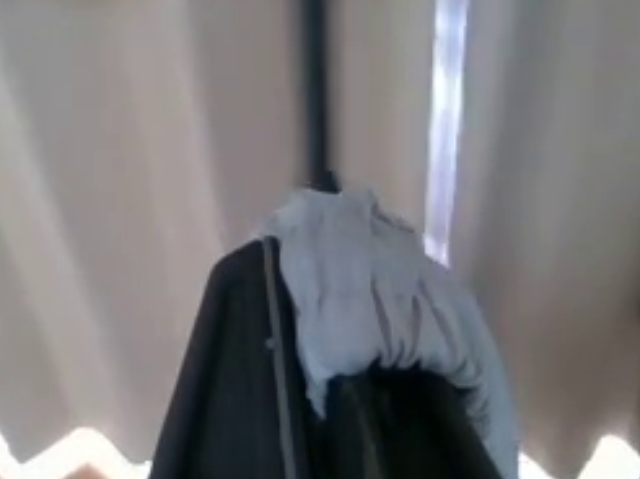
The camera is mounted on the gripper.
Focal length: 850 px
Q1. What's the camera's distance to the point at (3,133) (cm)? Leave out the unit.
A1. 81.4

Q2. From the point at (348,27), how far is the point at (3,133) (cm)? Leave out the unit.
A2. 35.1

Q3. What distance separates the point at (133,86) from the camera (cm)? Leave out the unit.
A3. 78.0

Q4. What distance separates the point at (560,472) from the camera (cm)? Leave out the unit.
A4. 117.9

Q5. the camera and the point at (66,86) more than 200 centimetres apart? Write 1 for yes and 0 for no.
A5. 0

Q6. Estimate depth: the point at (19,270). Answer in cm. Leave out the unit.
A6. 96.8

